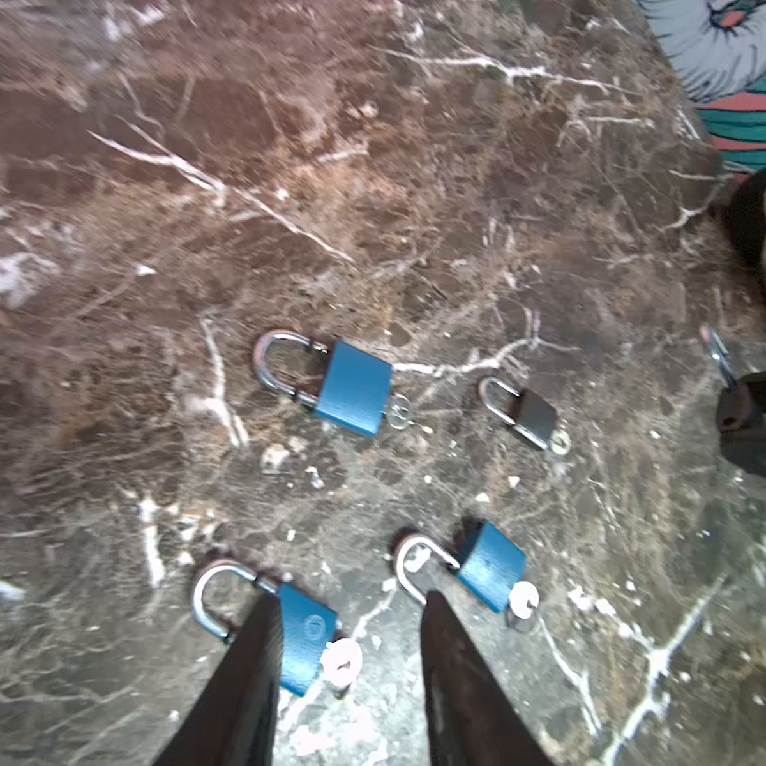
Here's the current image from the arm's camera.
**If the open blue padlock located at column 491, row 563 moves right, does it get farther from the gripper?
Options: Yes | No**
Yes

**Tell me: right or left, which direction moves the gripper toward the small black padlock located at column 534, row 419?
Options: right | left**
right

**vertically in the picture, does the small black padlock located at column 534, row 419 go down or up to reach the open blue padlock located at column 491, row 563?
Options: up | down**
down

